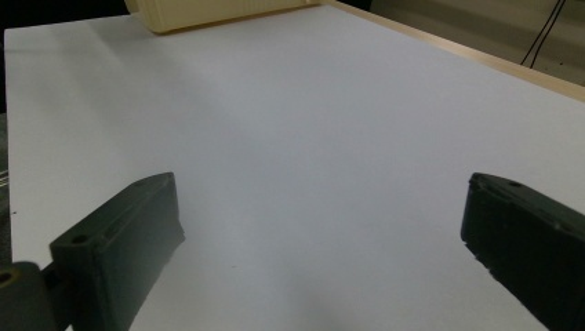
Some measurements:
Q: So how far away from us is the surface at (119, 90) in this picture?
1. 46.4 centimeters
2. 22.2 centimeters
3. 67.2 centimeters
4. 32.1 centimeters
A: 4
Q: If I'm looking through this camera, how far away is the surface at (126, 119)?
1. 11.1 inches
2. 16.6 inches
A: 1
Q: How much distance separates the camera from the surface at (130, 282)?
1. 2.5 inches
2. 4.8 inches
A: 1
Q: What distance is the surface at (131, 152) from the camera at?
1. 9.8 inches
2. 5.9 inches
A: 1
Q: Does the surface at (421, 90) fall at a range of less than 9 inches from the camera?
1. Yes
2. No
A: 2
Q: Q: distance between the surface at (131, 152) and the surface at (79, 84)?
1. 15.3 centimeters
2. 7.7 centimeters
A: 1
